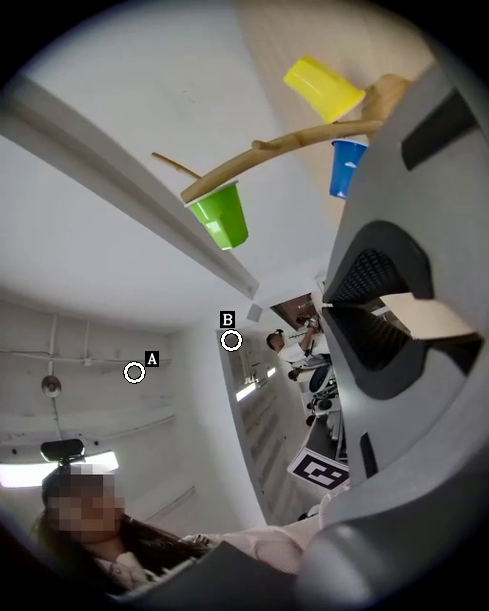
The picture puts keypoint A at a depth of 1.69 m.
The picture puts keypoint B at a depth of 3.92 m.
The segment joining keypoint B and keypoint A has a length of 2.55 m.
